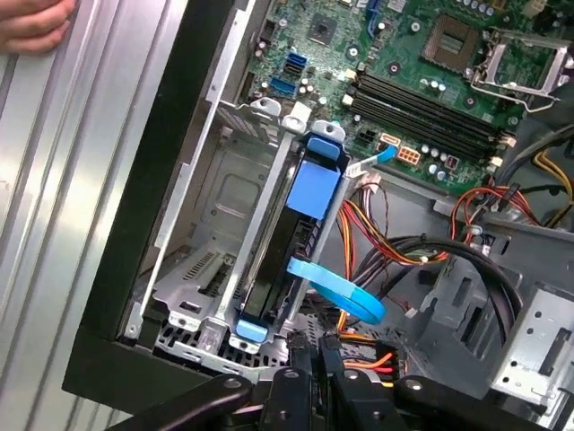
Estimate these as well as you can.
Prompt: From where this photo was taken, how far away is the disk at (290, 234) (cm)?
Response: 19.7 cm

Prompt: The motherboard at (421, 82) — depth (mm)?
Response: 323 mm

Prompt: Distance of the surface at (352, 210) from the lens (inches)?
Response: 12.4 in

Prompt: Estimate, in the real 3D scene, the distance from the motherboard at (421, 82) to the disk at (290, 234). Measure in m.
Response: 0.221 m

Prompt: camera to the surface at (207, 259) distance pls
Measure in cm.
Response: 30.8 cm

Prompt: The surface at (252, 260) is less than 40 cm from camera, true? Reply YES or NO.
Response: YES

